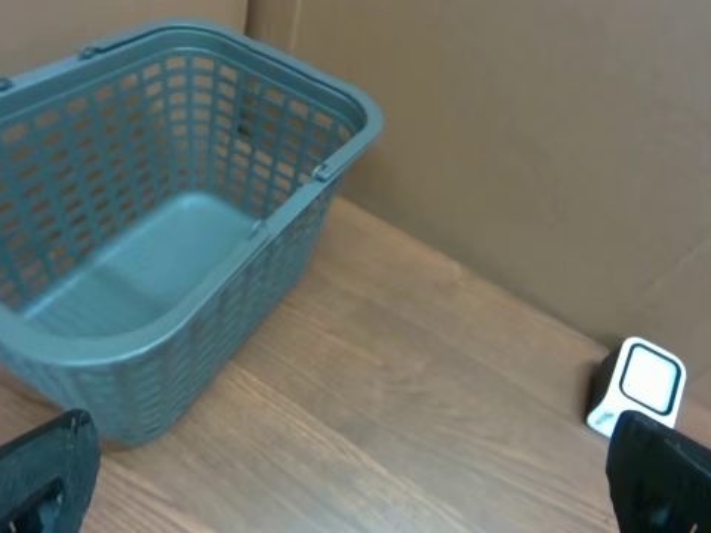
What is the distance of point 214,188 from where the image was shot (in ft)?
2.506

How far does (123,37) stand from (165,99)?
109 millimetres

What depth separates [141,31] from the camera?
540 millimetres

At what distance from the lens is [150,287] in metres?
0.643

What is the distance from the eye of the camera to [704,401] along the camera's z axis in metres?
0.736

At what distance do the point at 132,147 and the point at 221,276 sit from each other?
0.373 m

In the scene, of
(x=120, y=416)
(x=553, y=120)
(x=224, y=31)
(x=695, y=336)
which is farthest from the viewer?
(x=695, y=336)

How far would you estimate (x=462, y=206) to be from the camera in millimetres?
771

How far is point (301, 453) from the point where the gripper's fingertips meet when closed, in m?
0.488

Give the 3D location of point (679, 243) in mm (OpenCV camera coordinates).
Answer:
(422, -30, 630)

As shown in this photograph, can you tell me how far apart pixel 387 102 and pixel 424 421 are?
46.8cm

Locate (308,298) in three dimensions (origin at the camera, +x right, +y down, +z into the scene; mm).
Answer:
(-67, 46, 692)

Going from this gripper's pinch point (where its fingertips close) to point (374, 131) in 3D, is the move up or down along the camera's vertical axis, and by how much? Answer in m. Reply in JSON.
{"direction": "up", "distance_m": 0.176}

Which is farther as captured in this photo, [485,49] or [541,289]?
[541,289]

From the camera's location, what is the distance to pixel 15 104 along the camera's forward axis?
0.444m

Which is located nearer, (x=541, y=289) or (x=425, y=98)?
(x=425, y=98)

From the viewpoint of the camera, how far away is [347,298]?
70.9 centimetres

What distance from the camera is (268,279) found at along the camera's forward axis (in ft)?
1.645

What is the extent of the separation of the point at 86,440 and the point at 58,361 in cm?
22.3

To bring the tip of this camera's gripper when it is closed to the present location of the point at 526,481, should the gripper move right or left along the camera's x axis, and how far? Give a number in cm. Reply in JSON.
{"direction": "right", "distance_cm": 21.3}

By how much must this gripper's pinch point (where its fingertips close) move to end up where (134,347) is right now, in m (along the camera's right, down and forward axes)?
(-0.134, 0.016, 0.199)

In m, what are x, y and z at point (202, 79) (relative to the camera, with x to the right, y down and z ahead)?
(-0.202, -0.247, 0.629)

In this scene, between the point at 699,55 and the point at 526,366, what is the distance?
43.5cm

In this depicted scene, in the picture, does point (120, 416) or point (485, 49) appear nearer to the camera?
point (120, 416)

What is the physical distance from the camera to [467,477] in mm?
576

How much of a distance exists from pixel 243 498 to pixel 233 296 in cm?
23.6

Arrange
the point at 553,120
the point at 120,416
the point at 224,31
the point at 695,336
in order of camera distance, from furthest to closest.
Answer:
the point at 695,336, the point at 553,120, the point at 224,31, the point at 120,416
